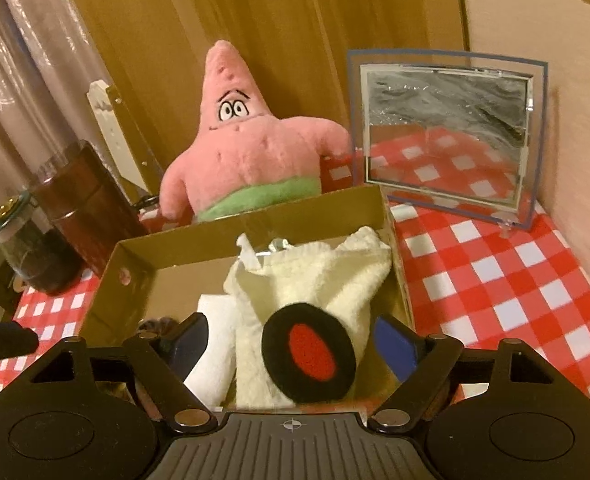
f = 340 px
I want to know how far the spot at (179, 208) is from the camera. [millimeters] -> Roughly 402 millimetres.
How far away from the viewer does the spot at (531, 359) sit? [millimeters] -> Approximately 70 millimetres.
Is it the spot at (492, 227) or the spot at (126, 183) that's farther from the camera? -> The farther one is the spot at (126, 183).
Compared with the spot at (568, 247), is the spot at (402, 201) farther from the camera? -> Yes.
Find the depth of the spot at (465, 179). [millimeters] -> The depth is 326 millimetres.
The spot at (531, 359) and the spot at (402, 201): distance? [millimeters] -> Straight line: 334 millimetres.
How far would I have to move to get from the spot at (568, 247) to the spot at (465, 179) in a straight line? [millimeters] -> Straight line: 139 millimetres.
